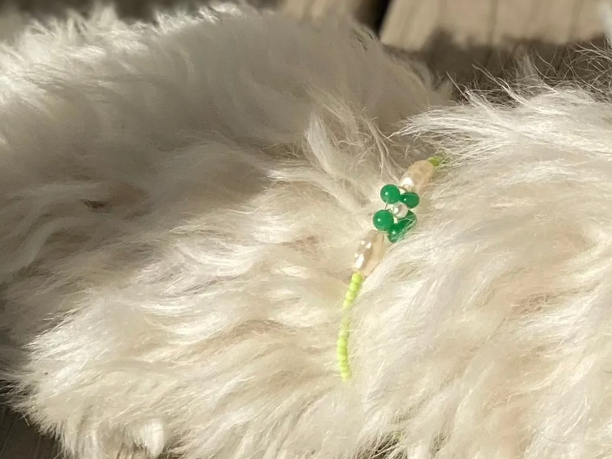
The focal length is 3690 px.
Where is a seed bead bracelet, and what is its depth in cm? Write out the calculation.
Position in the image: (383, 240)
Endpoints: (340, 373), (428, 154)
Span in the image = sqrt((428 - 340)^2 + (373 - 154)^2) = 236 px
True span: about 4.2 cm
Distance = focal length * true span / span in the image = 3690 * 4.2 / 236 = 65.7 cm
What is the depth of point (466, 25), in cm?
74.3
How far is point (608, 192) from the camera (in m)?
0.642
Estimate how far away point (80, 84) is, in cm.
67.7
